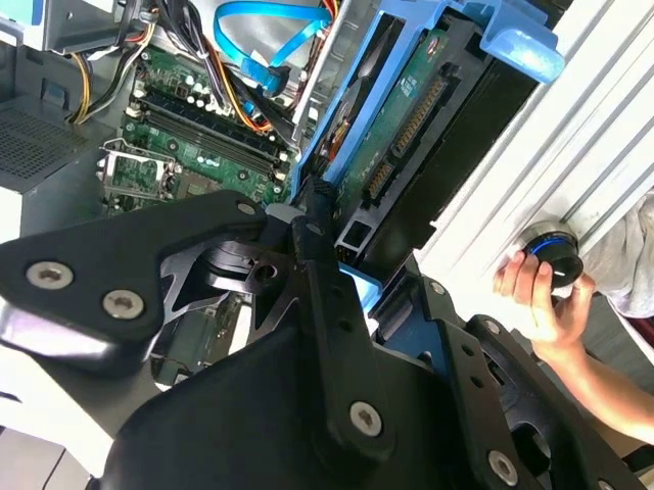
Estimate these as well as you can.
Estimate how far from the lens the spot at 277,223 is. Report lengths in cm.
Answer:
12.0 centimetres
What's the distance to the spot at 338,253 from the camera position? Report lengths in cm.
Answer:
12.8 centimetres
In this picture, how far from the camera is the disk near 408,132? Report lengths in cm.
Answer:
11.2 centimetres
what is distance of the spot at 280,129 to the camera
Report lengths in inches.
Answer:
13.0 inches
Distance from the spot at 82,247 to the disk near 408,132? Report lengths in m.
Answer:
0.084 metres
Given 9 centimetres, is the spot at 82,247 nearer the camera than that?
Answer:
Yes
